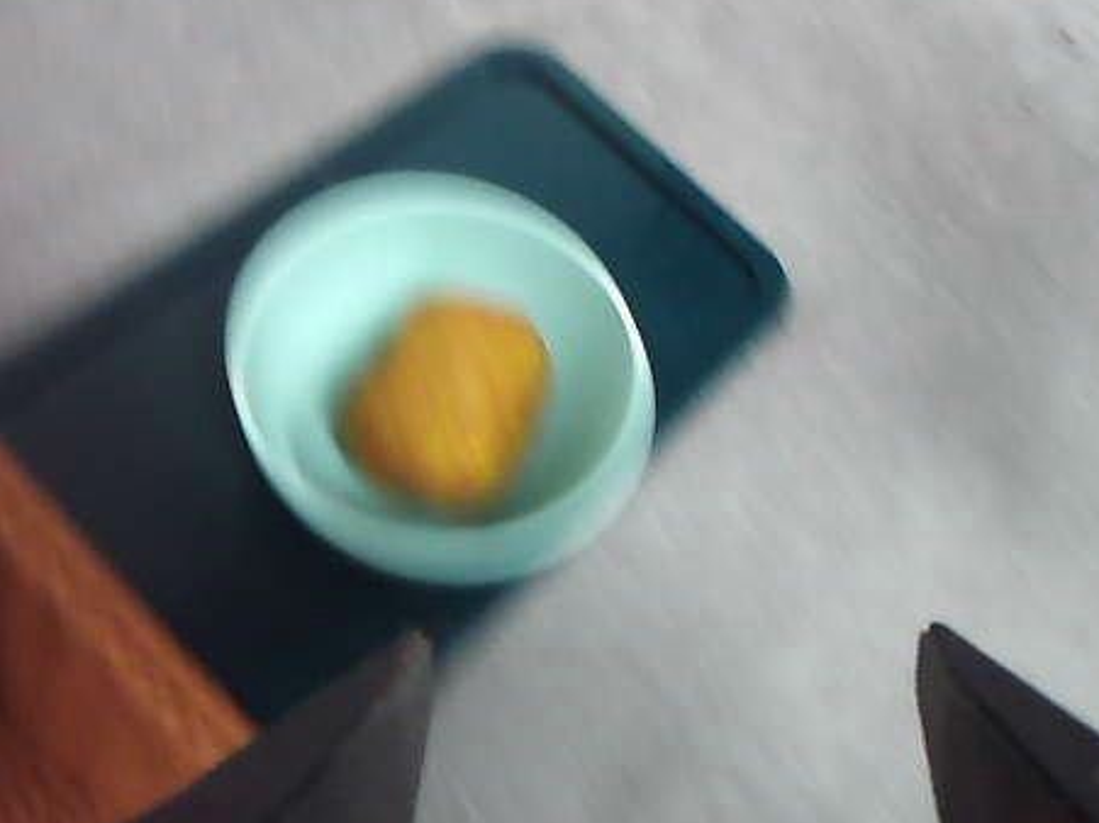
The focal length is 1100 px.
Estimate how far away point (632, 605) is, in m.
0.38
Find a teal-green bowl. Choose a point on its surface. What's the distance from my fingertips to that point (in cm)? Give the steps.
Where the fingertips would meet: at (687, 661), depth ≈ 12.3 cm
Teal-green bowl: at (381, 242), depth ≈ 36.0 cm
Ahead = object depth − fingertip depth = 36.0 − 12.3 = 23.7 cm
Right of the fingertips ≈ -9.7 cm
Down from the fingertips ≈ -8.0 cm
Distance = √(ahead² + right² + down²) = √(23.7² + (-9.7)² + (-8.0)²) = 26.8 cm
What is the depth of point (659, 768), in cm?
35.4
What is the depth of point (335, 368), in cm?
36.6
